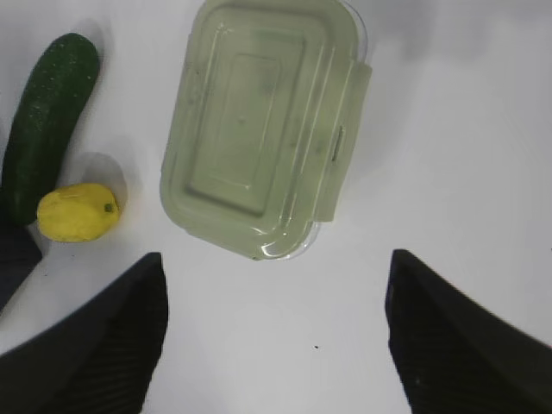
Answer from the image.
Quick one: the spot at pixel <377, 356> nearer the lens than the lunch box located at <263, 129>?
No.
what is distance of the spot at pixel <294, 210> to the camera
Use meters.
Somewhere near 0.215 m.
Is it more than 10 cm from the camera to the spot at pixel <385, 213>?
Yes.
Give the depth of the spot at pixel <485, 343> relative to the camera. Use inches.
Roughly 2.9 in.
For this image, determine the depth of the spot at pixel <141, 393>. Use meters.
Depth: 0.102 m.
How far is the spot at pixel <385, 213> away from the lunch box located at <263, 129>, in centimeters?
~9.1 cm
